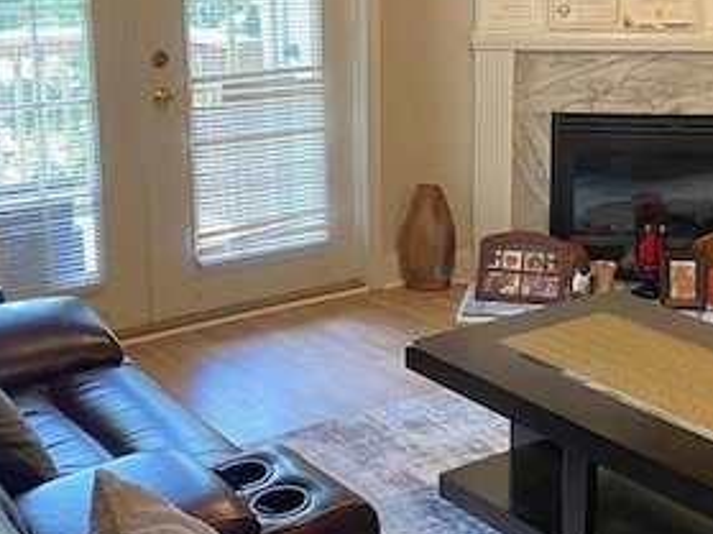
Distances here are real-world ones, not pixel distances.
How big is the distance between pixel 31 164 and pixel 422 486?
1811 mm

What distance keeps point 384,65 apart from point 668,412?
8.68 ft

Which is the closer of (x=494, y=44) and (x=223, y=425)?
(x=223, y=425)

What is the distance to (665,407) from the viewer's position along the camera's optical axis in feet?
8.31

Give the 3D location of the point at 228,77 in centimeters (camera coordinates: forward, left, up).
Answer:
(448, 48, 71)

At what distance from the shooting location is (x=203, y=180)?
453cm

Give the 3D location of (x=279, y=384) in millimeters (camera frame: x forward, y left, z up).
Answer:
(4041, 252, -388)

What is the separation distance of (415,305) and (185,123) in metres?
1.17

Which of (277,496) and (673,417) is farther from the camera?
(673,417)

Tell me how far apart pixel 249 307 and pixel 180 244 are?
0.42 metres

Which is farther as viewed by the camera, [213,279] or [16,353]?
[213,279]

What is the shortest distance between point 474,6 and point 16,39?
1.86 m

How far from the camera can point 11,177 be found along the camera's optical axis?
410cm

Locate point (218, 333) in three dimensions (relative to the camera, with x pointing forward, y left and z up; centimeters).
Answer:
(454, 51, -24)

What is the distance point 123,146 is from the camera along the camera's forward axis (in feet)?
14.1

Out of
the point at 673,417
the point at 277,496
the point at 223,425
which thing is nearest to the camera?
the point at 277,496

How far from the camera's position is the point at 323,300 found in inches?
192

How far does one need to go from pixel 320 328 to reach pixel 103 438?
1.98 meters

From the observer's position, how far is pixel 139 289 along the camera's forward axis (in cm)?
448

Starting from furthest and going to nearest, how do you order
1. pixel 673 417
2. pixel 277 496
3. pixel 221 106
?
1. pixel 221 106
2. pixel 673 417
3. pixel 277 496

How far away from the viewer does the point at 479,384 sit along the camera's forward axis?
2738mm

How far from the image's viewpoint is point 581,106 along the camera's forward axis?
4.89 m

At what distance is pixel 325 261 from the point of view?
16.2ft
